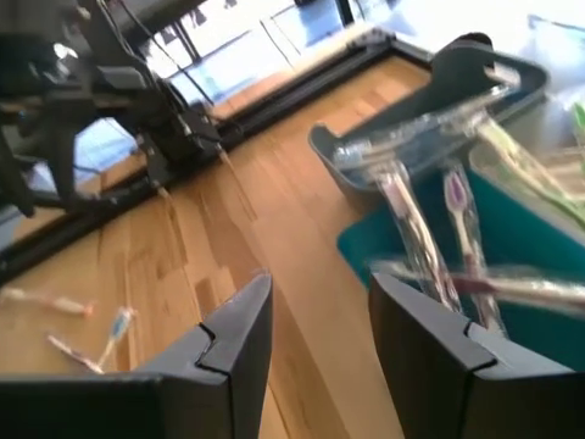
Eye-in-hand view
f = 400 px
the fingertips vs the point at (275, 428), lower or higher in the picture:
higher
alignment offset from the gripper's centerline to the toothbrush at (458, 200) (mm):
right: 119 and down: 37
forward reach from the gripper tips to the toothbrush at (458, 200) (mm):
192
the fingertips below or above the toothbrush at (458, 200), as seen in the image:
below
